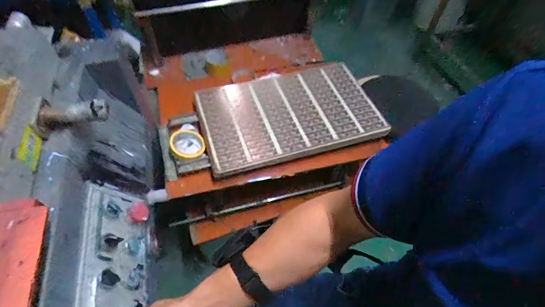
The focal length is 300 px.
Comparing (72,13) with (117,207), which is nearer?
(117,207)

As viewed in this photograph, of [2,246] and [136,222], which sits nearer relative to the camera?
[2,246]

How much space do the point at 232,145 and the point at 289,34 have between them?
587mm

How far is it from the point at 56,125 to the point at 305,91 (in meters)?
0.655

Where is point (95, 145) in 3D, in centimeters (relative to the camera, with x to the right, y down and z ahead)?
(-32.9, -1.5, 55.0)

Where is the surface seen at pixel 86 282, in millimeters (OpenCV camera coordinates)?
(-272, 187, 432)

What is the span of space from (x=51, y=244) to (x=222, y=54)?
0.752 metres

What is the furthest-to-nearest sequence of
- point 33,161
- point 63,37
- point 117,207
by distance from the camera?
point 63,37 → point 117,207 → point 33,161

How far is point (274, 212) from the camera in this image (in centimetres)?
100.7

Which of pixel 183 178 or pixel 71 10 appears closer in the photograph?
pixel 183 178

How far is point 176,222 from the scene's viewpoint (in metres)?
0.932

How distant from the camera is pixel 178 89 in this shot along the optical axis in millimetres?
1041

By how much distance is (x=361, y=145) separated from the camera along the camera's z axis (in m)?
0.876

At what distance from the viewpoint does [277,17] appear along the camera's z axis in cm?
106.1

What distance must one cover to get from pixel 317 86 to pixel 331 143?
0.218m

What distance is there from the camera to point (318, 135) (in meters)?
0.835

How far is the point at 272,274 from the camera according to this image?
39.2 cm

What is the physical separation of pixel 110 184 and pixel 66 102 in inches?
6.61

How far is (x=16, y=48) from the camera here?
1.607 ft

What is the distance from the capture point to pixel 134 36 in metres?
1.040

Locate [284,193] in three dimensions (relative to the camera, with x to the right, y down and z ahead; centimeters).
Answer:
(4.1, 13.4, 98.5)

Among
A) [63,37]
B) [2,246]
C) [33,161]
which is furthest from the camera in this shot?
[63,37]

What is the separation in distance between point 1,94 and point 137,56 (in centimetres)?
70.9
